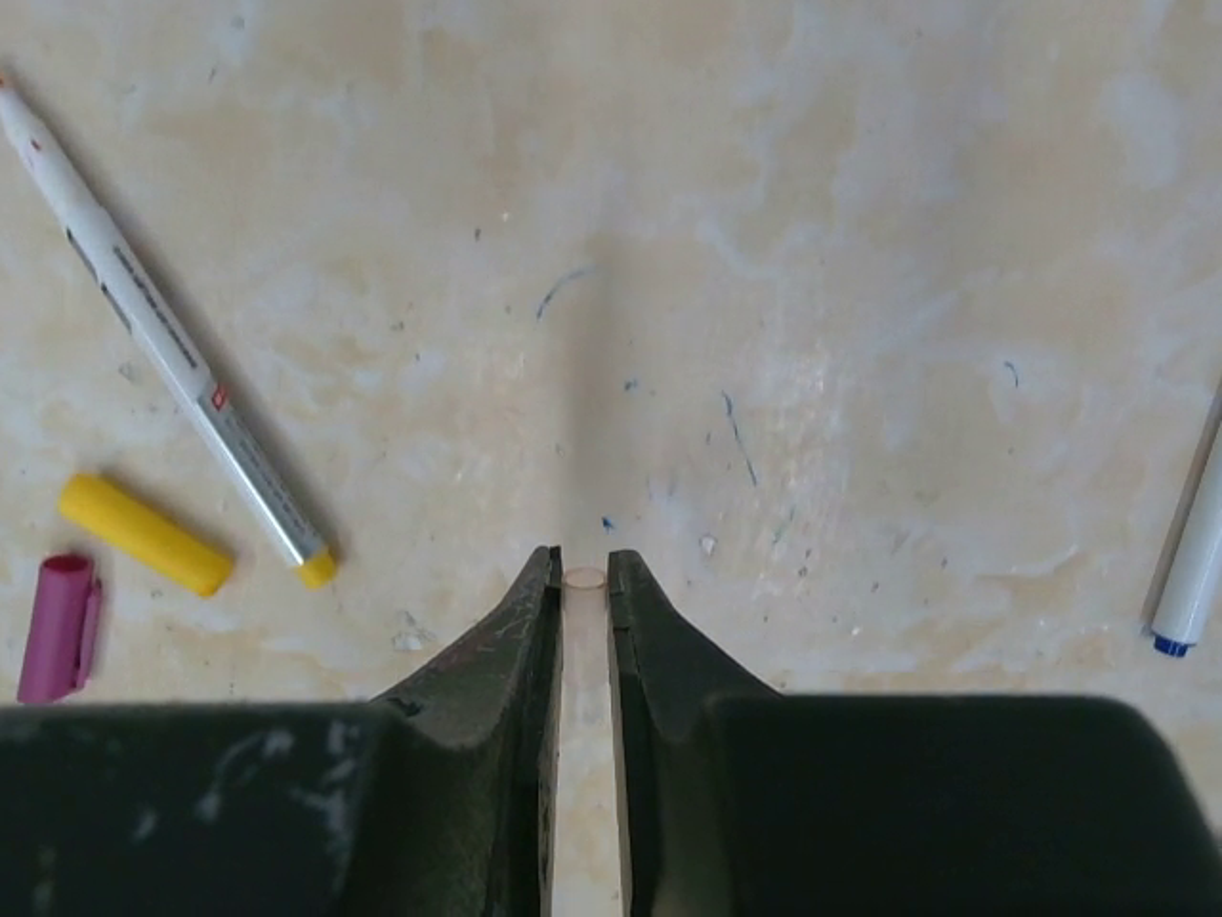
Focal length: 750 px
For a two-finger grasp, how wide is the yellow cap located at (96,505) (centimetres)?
1.1 centimeters

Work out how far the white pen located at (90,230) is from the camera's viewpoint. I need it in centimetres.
16.9 centimeters

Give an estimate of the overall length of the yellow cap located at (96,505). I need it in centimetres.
4.3 centimeters

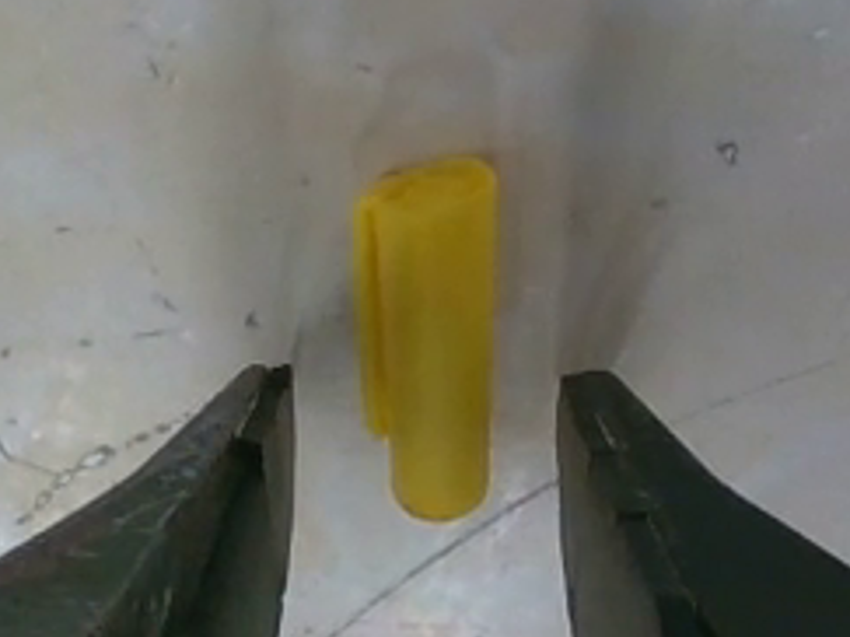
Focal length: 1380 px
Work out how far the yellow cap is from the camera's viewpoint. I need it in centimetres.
13.4 centimeters

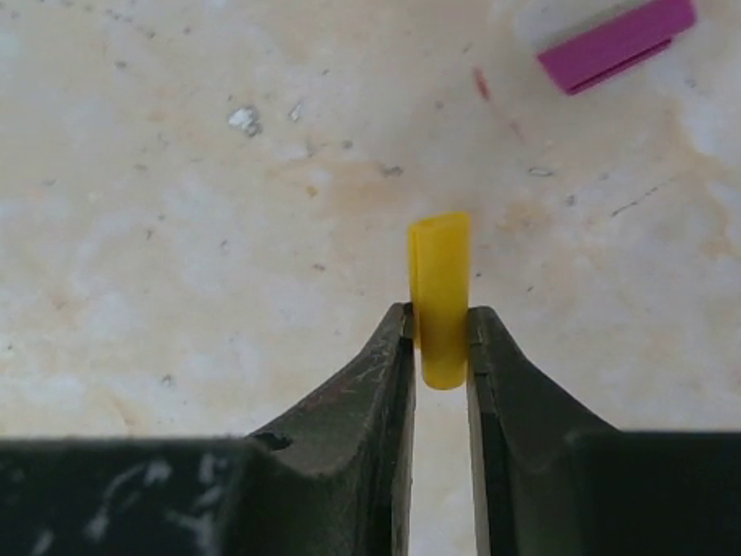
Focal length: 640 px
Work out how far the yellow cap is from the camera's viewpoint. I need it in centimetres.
13.3 centimeters

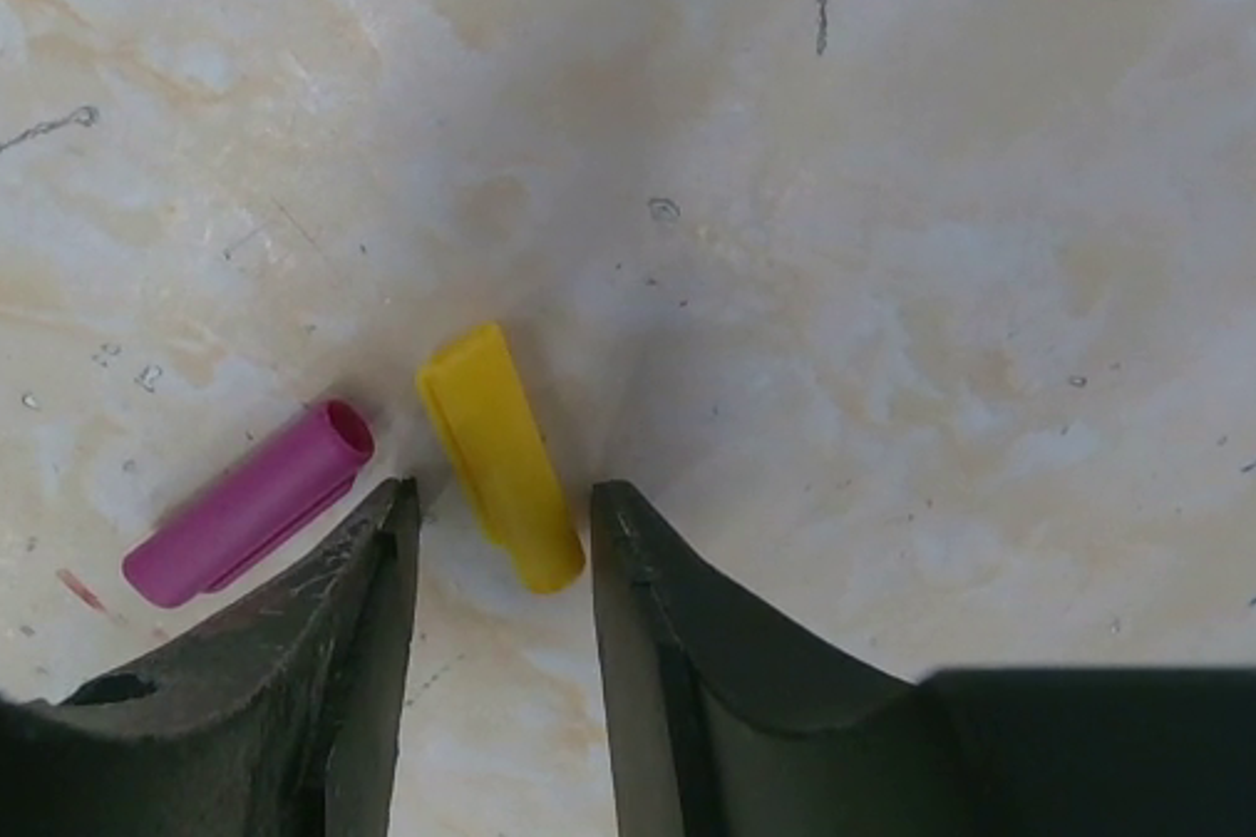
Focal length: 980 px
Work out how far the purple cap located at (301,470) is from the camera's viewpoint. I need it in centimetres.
13.8 centimeters

